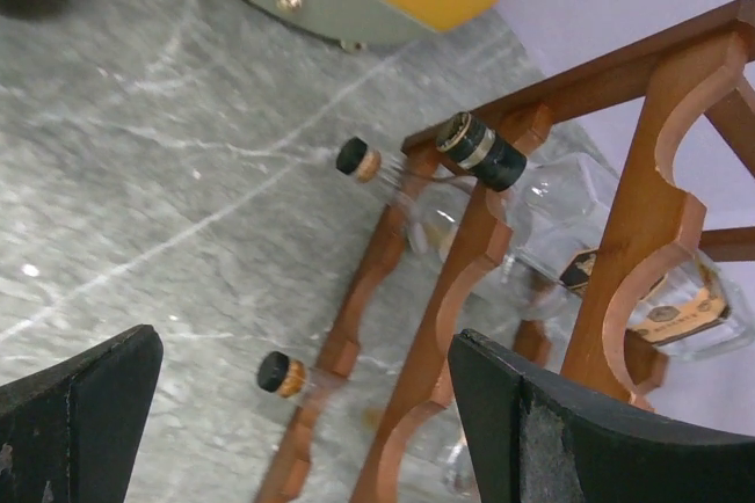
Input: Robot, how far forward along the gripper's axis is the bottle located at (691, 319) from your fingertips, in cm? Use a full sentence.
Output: Depth-wise, along the approach, the bottle located at (691, 319) lies in front of the fingers by 12.4 centimeters.
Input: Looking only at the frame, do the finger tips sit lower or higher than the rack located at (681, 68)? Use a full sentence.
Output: In the frame, the finger tips appear lower than the rack located at (681, 68).
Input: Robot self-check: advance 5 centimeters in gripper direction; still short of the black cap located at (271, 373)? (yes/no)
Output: Yes
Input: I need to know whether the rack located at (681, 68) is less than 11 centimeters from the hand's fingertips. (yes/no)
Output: No
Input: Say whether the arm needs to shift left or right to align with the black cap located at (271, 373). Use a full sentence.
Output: To line up with the black cap located at (271, 373), the gripper must shift left.
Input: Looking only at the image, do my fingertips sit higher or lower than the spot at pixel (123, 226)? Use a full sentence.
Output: The fingertips are lower in the image.
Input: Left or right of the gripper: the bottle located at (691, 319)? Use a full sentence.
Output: The bottle located at (691, 319) is positioned to the gripper's right.
